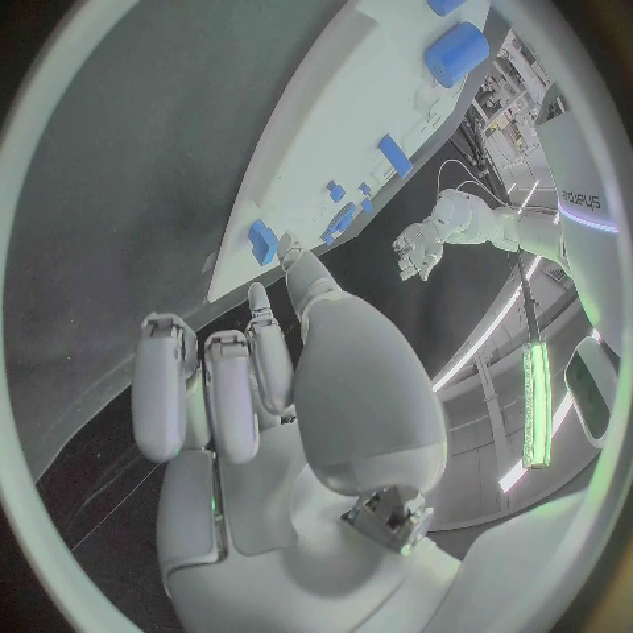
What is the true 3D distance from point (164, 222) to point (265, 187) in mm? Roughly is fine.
About 61 millimeters

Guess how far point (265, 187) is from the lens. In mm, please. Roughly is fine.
About 96 millimeters

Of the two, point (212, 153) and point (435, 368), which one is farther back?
Point (435, 368)

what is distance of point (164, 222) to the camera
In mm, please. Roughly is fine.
About 71 millimeters

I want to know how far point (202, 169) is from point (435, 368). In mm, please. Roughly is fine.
About 1648 millimeters

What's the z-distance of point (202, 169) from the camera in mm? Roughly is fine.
About 67 millimeters

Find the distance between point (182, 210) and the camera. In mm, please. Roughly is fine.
About 76 millimeters

